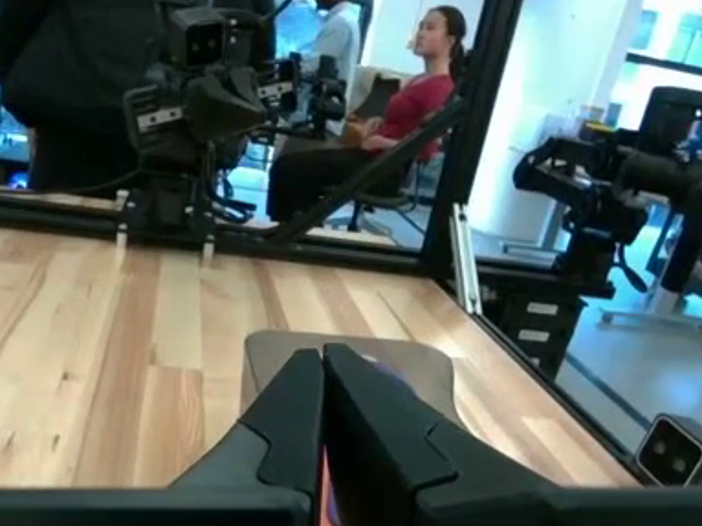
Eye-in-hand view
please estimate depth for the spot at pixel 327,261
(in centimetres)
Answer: Roughly 79.3 cm
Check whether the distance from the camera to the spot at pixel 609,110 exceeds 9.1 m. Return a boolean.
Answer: False
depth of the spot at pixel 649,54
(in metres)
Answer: Roughly 4.634 m
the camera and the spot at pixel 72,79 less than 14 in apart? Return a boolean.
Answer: False
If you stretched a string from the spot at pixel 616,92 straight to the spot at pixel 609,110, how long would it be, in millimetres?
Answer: Roughly 191 mm
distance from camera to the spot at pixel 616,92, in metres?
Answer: Roughly 4.707 m
